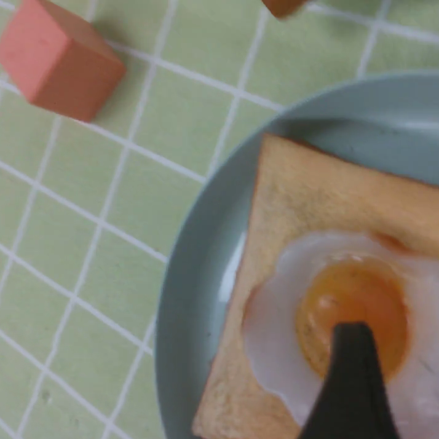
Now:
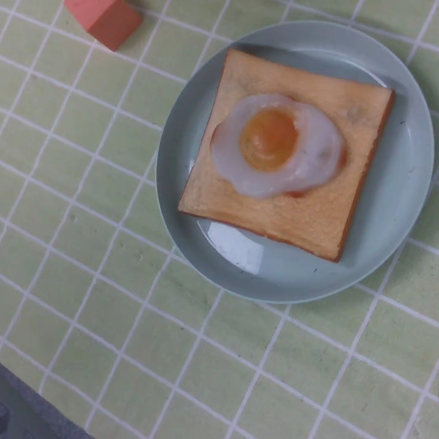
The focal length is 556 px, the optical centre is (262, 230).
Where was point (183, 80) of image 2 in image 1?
[199, 176]
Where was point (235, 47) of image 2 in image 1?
[277, 130]
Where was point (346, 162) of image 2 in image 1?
out of view
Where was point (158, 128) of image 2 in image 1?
[161, 257]
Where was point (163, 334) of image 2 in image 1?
out of view
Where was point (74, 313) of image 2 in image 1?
out of view
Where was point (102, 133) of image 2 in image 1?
[80, 261]
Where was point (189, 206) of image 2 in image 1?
[211, 429]
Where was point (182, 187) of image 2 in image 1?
[202, 373]
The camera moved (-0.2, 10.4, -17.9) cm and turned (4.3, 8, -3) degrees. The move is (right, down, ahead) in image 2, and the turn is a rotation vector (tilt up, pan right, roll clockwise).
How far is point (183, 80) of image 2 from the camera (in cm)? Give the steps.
Same point in image 1: (199, 176)
Lens distortion: small
Without the rotation = (199, 176) rotated by (-4.3, -8, 3) degrees = (121, 212)
Shift in y = 212 − 80 = 132 px
Pixels from centre = 212 − 230 = -18 px
Depth = (focal length × move down − pixels from centre × move ahead) / shift = (556 × 10.4 − (-18) × (-17.9)) / 132 = (5782.4 − 322.2) / 132 = 5460.2 / 132 = 41.4 cm
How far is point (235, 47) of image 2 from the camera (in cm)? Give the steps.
Same point in image 1: (277, 130)
Lens distortion: small
Without the rotation = (277, 130) rotated by (-4.3, -8, 3) degrees = (203, 171)
Shift in y = 171 − 47 = 124 px
Pixels from centre = 171 − 230 = -59 px
Depth = (focal length × move down − pixels from centre × move ahead) / shift = (556 × 10.4 − (-59) × (-17.9)) / 124 = (5782.4 − 1056.1) / 124 = 4726.3 / 124 = 38.1 cm
